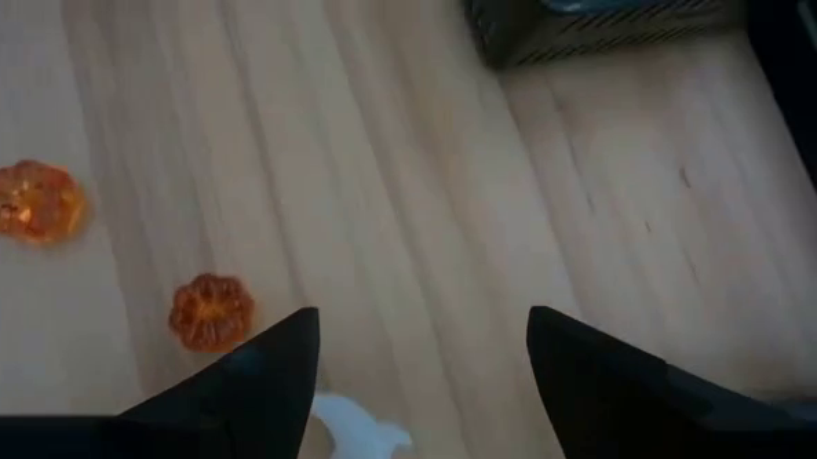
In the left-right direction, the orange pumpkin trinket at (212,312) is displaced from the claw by 6 centimetres left.
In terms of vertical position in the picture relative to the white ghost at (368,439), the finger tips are further up.
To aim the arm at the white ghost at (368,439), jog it 1 centimetre left and 5 centimetres down.
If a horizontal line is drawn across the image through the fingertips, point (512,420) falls below it.
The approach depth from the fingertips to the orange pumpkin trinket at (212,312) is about 2 centimetres.
